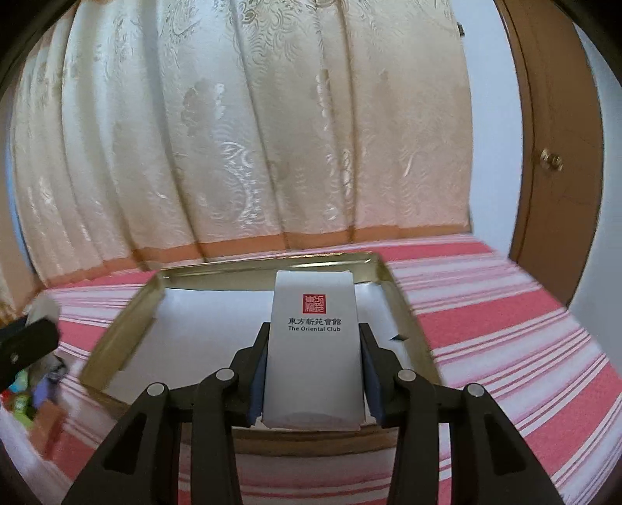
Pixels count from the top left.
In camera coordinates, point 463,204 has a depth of 388 millimetres.
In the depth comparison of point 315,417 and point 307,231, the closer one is point 315,417.
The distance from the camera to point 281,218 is 388 millimetres.
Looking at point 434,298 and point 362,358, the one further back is point 434,298.
